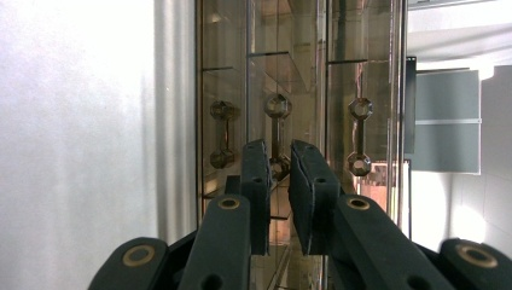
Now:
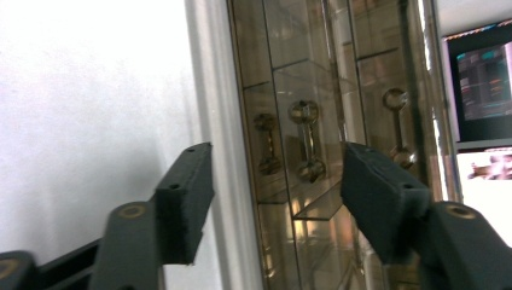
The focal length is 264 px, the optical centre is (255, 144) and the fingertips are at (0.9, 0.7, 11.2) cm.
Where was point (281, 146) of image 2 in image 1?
[243, 139]
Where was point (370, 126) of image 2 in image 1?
[334, 130]
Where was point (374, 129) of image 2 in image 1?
[340, 134]
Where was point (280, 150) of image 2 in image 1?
[239, 143]
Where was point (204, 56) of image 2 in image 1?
[165, 22]
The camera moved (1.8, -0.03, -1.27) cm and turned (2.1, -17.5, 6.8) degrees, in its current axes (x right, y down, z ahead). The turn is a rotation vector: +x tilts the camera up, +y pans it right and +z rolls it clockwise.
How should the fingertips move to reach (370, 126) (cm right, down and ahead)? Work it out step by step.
Match in image 1: (334, 130)
Lens distortion: small
Without the rotation = (334, 130) rotated by (-2.1, 17.5, -6.8) degrees = (431, 122)
Parallax in x = 431 - 370 = 61 px
Pixels from centre = 431 - 255 = 176 px
Depth = (focal length * move right - pixels from centre * move ahead) / parallax = (264 * 1.8 - 176 * (-1.27)) / 61 = (475.2 - (-223.52)) / 61 = 698.72 / 61 = 11.5 cm
Right of the camera = (x - centre x) * depth / focal length = (370 - 255) * 11.5 / 264 = 5.0 cm
Down from the camera = (y - centre y) * depth / focal length = (126 - 144) * 11.5 / 264 = -0.8 cm
From the fingertips = (right, down, depth) - fingertips = (5.0, -0.8, 11.5) - (0.9, 0.7, 11.2) = (4.1, -1.5, 0.3) cm
Between the fingers? maybe
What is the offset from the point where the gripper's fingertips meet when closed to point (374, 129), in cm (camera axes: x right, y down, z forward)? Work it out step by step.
Match in image 1: (340, 134)
Lens distortion: small
Without the rotation = (340, 134) rotated by (-2.1, 17.5, -6.8) degrees = (440, 126)
Parallax in x = 440 - 374 = 66 px
Pixels from centre = 440 - 255 = 185 px
Depth = (focal length * move right - pixels from centre * move ahead) / parallax = (264 * 1.8 - 185 * (-1.27)) / 66 = (475.2 - (-234.95)) / 66 = 710.15 / 66 = 10.8 cm
Right of the camera = (x - centre x) * depth / focal length = (374 - 255) * 10.8 / 264 = 4.9 cm
Down from the camera = (y - centre y) * depth / focal length = (129 - 144) * 10.8 / 264 = -0.6 cm
From the fingertips = (right, down, depth) - fingertips = (4.9, -0.6, 10.8) - (0.9, 0.7, 11.2) = (4.0, -1.3, -0.4) cm
Between the fingers? maybe
